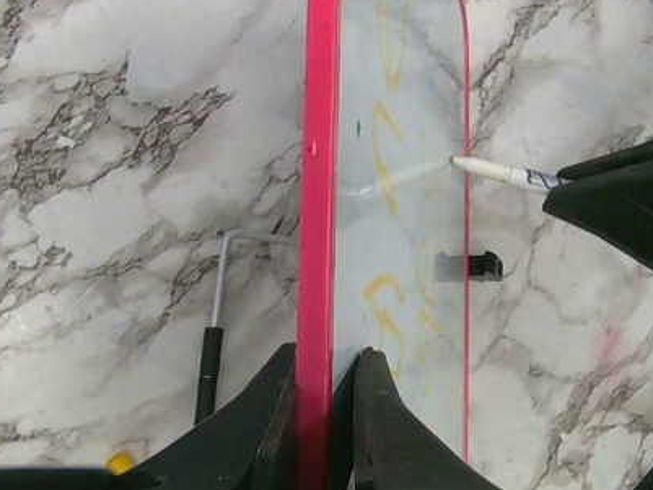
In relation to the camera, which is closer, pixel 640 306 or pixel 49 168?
pixel 49 168

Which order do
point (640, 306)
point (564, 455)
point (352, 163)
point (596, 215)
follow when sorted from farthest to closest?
point (640, 306) > point (564, 455) > point (596, 215) > point (352, 163)

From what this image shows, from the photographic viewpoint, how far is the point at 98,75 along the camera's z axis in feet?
1.116

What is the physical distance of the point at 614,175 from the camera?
0.920 feet

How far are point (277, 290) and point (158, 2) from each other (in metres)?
0.168

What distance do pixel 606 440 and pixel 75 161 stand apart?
38.8 cm

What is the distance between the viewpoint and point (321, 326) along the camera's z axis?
121 mm

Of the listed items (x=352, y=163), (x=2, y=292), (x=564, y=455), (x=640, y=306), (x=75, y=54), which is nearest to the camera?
(x=352, y=163)

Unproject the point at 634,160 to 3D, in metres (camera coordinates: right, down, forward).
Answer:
(0.140, -0.039, 0.287)

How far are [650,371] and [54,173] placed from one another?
1.372 ft

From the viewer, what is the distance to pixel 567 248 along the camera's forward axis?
43.8 centimetres

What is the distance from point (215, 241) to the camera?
0.353 meters

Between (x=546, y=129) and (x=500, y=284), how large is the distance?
0.114 meters

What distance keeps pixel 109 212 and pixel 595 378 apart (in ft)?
1.107

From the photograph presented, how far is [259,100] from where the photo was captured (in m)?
0.369

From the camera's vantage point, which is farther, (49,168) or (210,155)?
(210,155)

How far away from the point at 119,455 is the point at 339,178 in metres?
0.253

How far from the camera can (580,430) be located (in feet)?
1.409

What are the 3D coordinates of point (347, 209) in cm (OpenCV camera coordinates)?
(0.5, -0.8, 14.0)

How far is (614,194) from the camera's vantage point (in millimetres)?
282

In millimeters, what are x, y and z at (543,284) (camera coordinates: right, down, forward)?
(148, 27, 428)

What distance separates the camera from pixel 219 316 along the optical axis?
1.145ft

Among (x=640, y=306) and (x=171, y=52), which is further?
(x=640, y=306)
